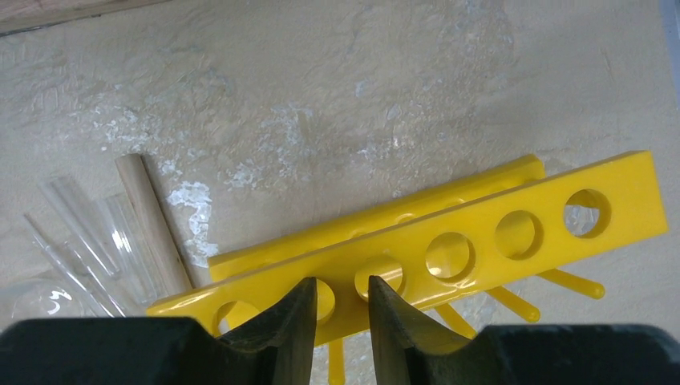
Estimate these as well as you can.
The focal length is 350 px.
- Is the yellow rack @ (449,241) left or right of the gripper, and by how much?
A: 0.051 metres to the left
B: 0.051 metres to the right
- B: 0.051 metres to the right
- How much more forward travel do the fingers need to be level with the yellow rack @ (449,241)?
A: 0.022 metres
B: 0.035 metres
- A: 0.022 metres
